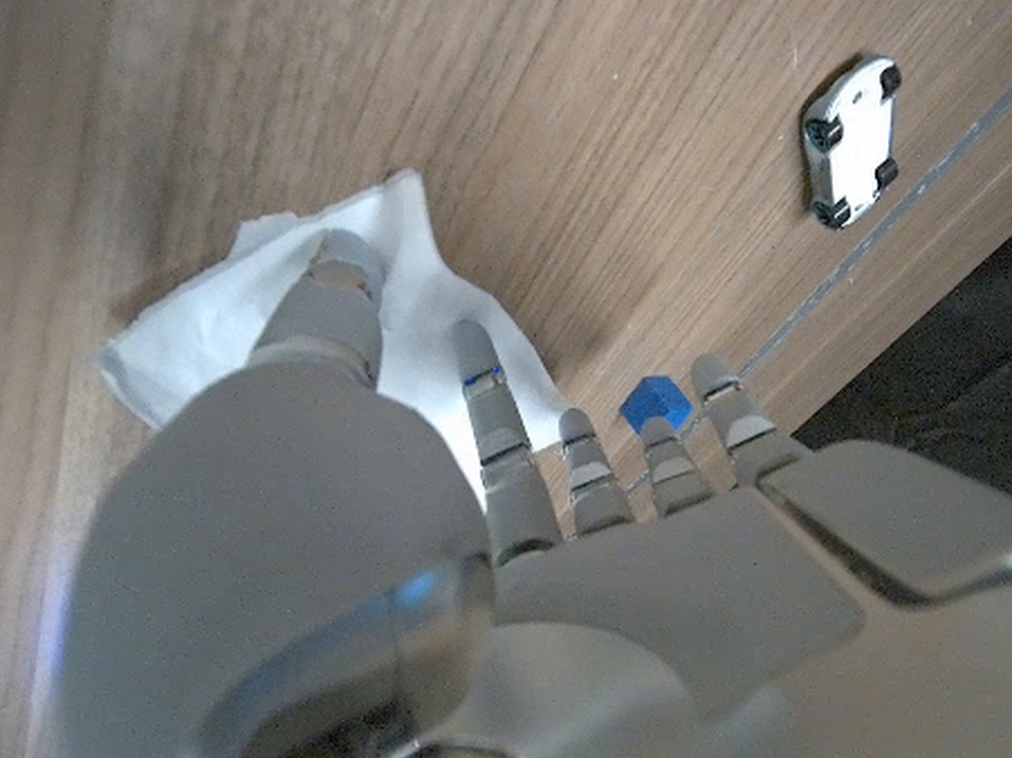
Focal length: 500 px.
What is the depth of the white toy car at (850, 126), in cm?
18.2
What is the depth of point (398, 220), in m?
0.12
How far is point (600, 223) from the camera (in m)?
0.15
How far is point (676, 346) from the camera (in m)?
0.23
